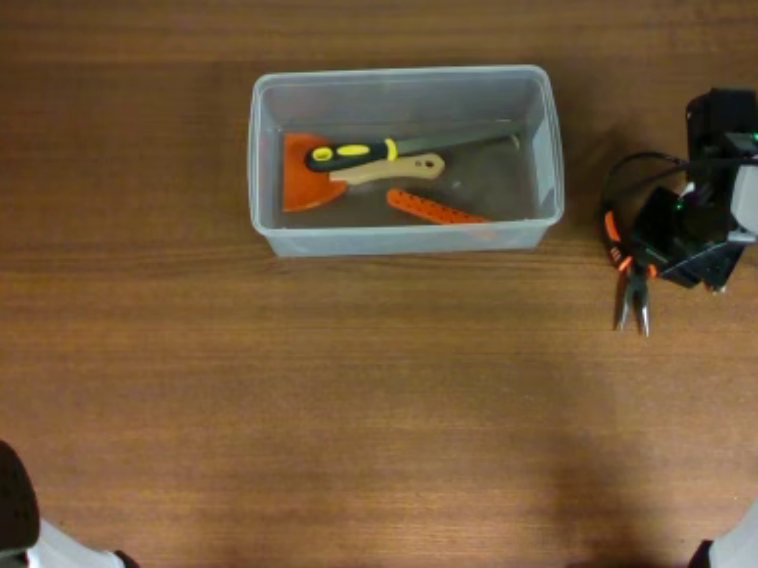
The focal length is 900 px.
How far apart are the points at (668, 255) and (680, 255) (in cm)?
1.4
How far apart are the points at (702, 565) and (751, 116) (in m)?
0.375
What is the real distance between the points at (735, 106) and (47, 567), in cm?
64.2
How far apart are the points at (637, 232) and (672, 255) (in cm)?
3.9
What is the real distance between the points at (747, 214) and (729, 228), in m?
0.094
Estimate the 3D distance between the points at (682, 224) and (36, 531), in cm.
58.8
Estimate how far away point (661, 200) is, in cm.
87.8
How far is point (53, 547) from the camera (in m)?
0.578
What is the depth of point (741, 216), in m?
0.681
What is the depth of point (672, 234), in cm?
83.7
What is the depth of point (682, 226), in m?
0.816
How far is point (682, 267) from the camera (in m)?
0.854
